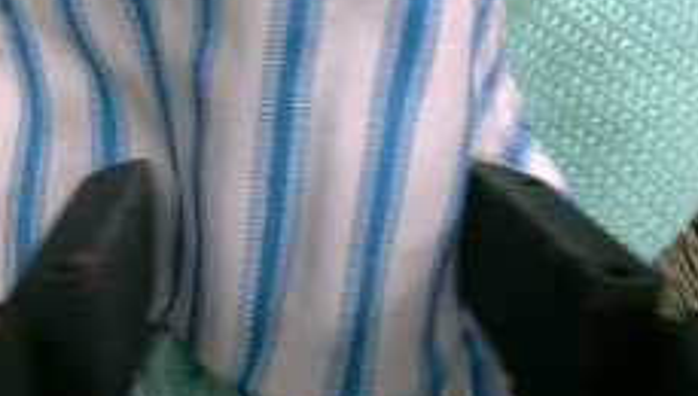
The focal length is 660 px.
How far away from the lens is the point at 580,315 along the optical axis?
0.071 m

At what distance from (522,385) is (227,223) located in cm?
4.1

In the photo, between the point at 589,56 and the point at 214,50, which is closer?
the point at 214,50

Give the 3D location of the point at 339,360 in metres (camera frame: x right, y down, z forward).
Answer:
(-0.002, 0.021, 0.089)

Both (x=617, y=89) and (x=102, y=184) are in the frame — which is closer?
(x=102, y=184)

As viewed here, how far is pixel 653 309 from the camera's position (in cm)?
7.1

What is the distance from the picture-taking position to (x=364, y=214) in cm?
8.5

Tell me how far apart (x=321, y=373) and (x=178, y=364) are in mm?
22

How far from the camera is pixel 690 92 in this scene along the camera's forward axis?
0.113 m

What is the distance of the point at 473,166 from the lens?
9.0cm

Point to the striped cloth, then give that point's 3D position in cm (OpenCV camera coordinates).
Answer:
[275,95], at (-0.9, -1.3, 8.3)

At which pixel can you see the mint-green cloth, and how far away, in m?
[644, 19], 0.110 m

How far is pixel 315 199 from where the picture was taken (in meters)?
0.085

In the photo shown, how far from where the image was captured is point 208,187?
8.6 centimetres

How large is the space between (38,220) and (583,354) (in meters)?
0.072

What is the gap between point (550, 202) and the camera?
0.273ft

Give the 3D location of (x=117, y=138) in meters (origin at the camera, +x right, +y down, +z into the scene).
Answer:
(-0.033, -0.009, 0.092)

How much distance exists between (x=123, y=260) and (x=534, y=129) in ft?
0.196
